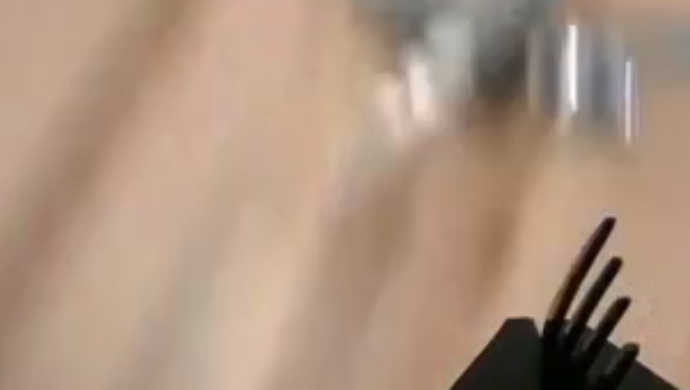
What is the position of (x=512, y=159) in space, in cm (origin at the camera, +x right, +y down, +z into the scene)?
(7.5, -1.6, 32.5)

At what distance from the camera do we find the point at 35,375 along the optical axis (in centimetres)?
32.0

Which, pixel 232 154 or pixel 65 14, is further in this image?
pixel 65 14

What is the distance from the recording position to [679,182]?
315 mm

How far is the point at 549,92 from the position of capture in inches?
13.07

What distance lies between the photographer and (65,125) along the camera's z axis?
348mm

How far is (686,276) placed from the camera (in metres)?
0.304

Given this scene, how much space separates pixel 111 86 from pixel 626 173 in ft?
0.761

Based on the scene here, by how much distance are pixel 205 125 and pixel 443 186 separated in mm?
108

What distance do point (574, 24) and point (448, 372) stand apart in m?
0.171

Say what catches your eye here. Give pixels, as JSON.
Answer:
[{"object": "fork", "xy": [590, 315]}]

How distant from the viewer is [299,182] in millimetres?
332

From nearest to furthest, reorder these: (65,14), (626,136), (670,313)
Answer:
(670,313), (626,136), (65,14)

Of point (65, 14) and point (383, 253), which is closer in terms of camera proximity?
point (383, 253)

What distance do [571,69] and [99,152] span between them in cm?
21.2

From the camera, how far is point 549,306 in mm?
305

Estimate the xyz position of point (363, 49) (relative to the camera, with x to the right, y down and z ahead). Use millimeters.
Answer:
(10, -66, 346)

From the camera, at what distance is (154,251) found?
0.329 metres
